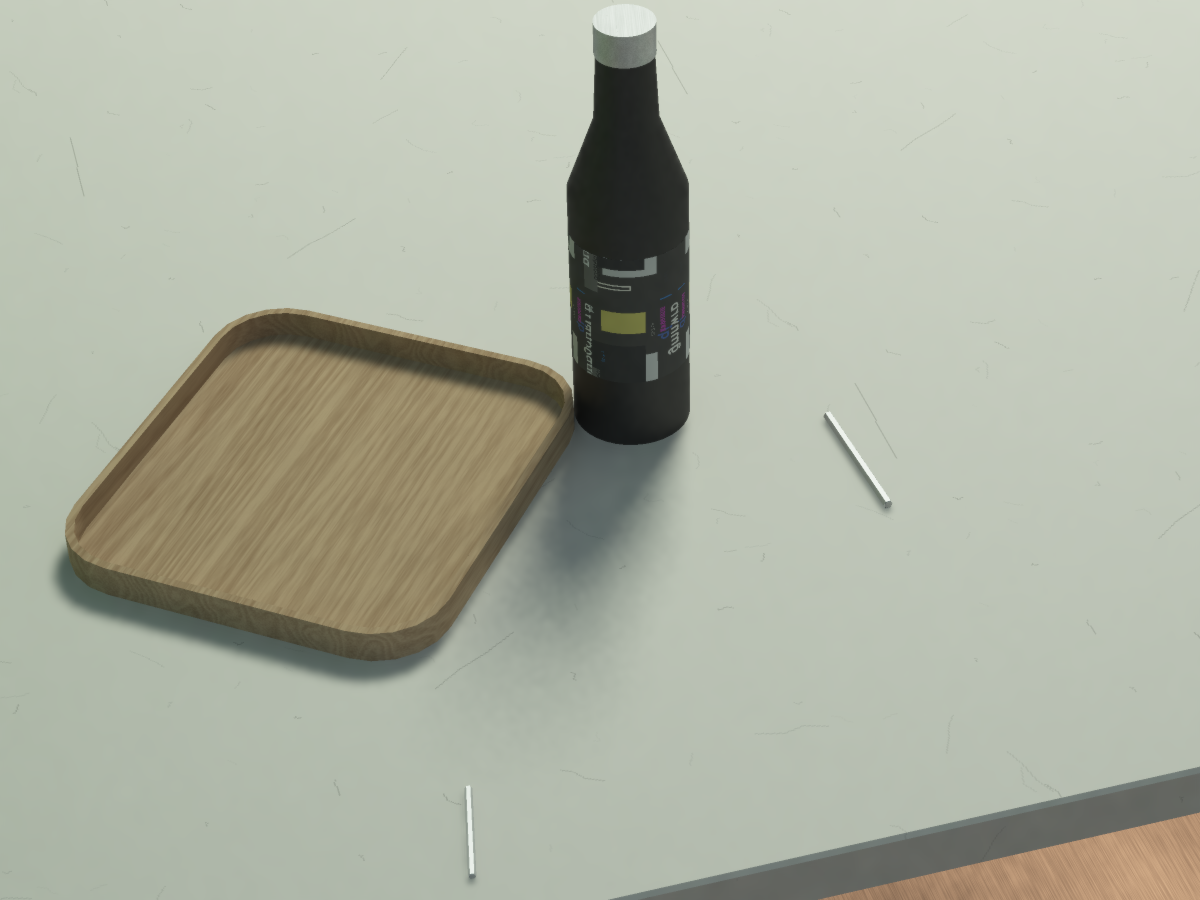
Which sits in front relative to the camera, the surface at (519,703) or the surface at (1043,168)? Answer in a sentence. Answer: The surface at (519,703) is closer.
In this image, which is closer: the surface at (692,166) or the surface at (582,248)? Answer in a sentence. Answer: The surface at (582,248) is nearer the lens.
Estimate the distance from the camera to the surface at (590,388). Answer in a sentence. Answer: I'd estimate 4.8 feet.
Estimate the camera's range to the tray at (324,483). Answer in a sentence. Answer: The depth is 4.8 feet.
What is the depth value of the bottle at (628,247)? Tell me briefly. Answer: Around 4.6 feet.
